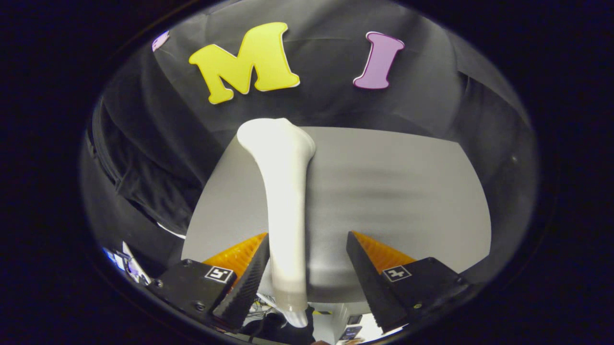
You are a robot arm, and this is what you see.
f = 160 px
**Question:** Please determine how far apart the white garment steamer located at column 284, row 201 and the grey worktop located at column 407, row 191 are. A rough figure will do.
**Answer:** 171 millimeters

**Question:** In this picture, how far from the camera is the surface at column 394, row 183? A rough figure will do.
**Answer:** 207 millimeters

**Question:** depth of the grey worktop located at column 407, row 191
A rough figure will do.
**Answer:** 196 millimeters

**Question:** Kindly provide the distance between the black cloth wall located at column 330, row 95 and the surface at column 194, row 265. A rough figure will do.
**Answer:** 589 millimeters

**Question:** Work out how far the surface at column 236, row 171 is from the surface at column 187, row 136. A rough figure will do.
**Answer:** 110 millimeters

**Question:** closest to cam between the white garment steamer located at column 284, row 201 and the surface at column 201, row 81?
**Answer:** The white garment steamer located at column 284, row 201

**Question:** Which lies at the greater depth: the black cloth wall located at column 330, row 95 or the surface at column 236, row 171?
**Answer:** The black cloth wall located at column 330, row 95

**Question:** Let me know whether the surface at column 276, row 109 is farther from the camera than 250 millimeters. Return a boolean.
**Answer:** True

